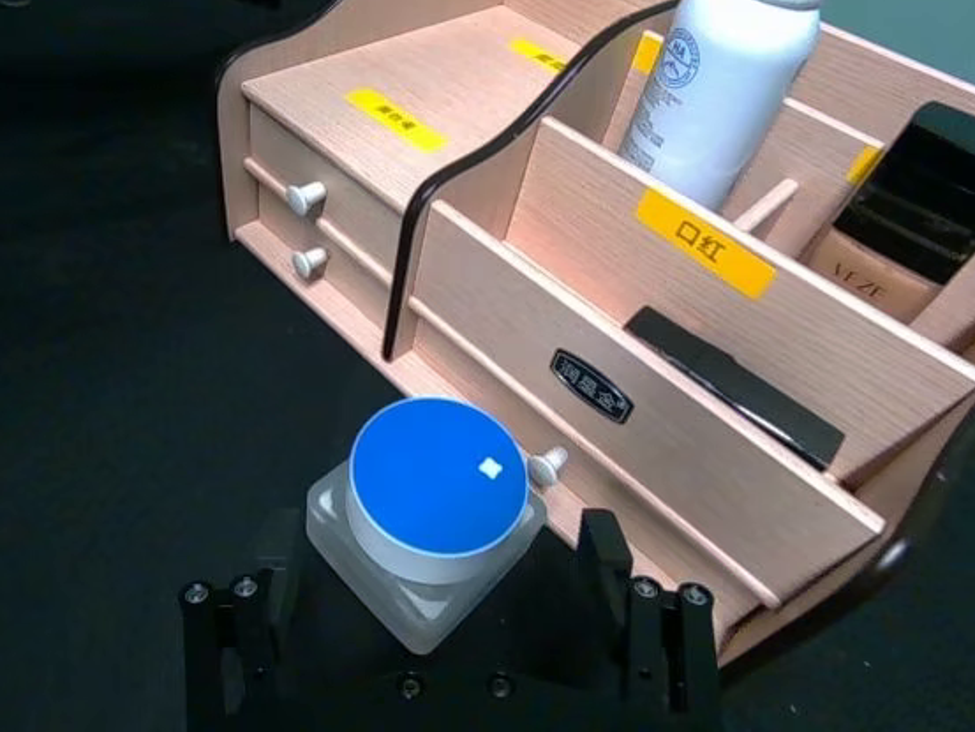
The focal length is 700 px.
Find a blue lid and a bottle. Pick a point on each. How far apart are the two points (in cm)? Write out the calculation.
Blue lid: at (438, 471), depth ≈ 20.6 cm
Bottle: at (743, 34), depth ≈ 20.8 cm
Offset in the image plane ≈ 16.0 cm
Depth offset = 20.8 - 20.6 = 0.2 cm
Distance = √(offset in the image plane² + depth offset²) = √(16.0² + 0.2²) = 16.0 cm
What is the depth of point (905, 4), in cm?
38.6
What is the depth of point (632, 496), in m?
0.233
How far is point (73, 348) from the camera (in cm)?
28.6
